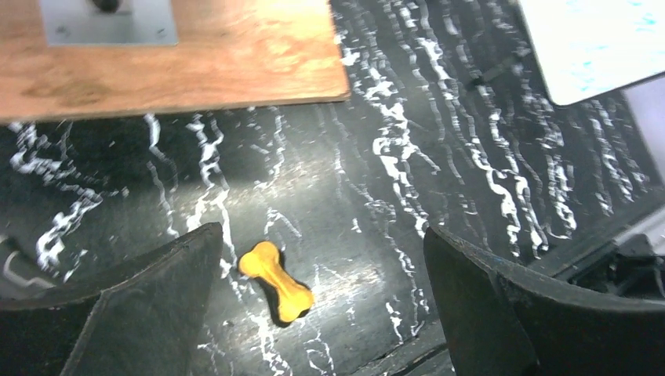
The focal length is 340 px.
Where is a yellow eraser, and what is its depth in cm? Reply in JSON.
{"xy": [259, 265], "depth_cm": 29.4}
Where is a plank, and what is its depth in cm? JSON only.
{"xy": [255, 55], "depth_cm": 34.0}
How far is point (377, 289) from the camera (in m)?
0.35
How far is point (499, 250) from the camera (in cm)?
42.4
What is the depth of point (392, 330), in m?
0.35
